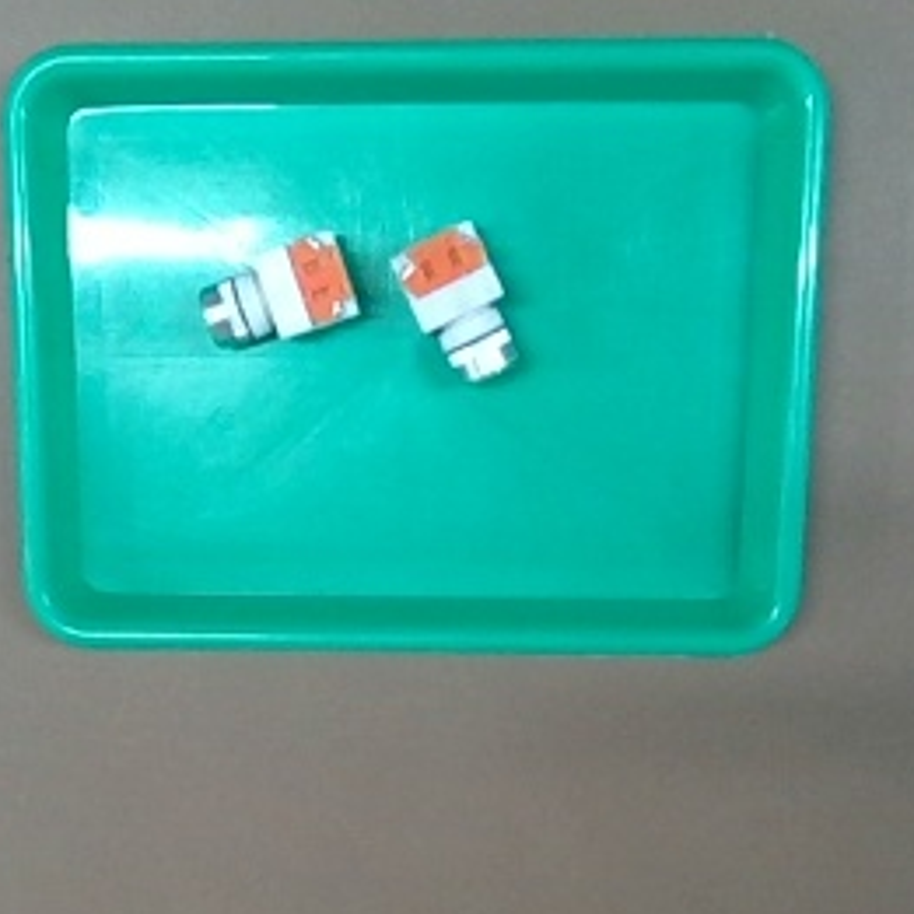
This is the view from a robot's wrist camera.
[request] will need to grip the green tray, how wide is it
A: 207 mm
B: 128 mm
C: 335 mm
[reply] C
